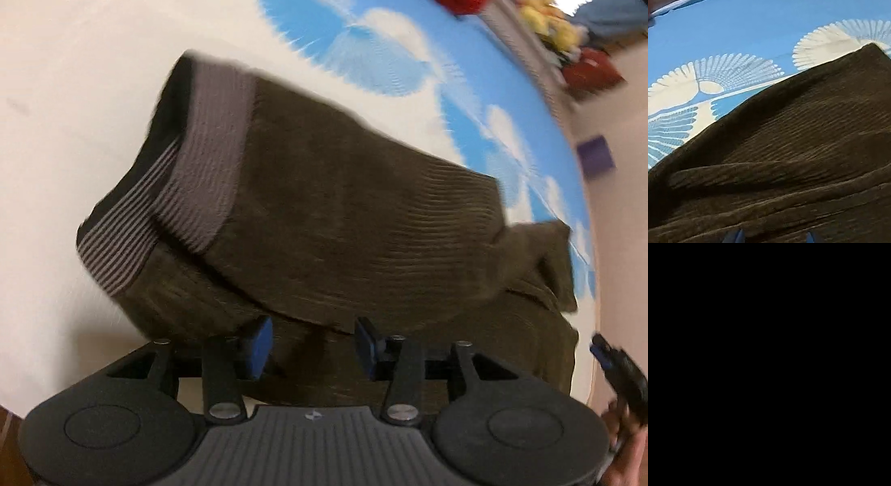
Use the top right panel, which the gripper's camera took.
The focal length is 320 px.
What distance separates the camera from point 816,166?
334 millimetres

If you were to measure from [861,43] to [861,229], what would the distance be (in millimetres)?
384

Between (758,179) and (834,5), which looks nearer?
(758,179)

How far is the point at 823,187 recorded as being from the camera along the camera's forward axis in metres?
0.309

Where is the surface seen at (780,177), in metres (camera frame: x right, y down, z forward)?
(0.011, 0.058, 0.331)

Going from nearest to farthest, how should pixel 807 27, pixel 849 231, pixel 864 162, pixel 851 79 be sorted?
pixel 849 231 → pixel 864 162 → pixel 851 79 → pixel 807 27

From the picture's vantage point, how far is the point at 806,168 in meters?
0.334

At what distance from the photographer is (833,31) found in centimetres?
61.0

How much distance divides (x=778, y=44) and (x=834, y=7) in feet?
0.664

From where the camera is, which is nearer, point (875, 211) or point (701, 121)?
point (875, 211)

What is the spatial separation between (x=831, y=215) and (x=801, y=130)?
0.133 meters

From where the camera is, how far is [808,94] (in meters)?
0.452

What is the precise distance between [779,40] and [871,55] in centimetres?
19.7

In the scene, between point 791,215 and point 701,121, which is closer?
point 791,215

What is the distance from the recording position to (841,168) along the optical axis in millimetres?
329

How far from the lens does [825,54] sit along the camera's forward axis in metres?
0.546

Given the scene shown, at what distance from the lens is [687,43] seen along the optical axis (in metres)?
0.711

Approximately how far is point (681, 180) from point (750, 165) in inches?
3.09

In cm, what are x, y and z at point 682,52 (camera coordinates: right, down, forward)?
(-19.1, -15.5, 68.0)

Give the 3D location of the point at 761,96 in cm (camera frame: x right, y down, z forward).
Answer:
(-1.1, -3.4, 42.6)

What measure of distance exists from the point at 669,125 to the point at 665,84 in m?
0.139

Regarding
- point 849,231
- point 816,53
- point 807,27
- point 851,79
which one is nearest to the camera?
point 849,231

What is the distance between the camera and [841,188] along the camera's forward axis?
30.4cm
